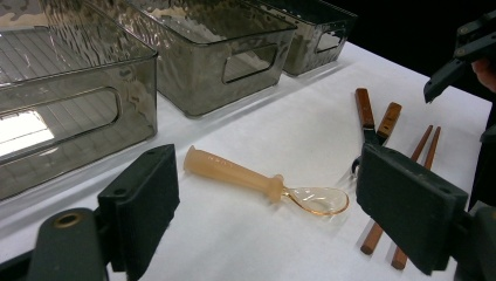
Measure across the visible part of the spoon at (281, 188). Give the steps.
True size ≈ 13.4 cm
Edge pixels: (185, 160), (346, 207)
Apparent size = √((346 − 185)² + (207 − 160)²) = 168 px
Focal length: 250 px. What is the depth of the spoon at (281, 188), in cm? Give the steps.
Depth = focal length × true size / apparent size = 250 × 13.4 / 168 = 19.9 cm
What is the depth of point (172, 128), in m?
0.24
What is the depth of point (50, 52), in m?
0.28
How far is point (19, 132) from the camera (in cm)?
18.9
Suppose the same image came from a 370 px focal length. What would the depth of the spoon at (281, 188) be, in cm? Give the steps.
Depth = focal length × true size / apparent size = 370 × 13.4 / 168 = 29.5 cm
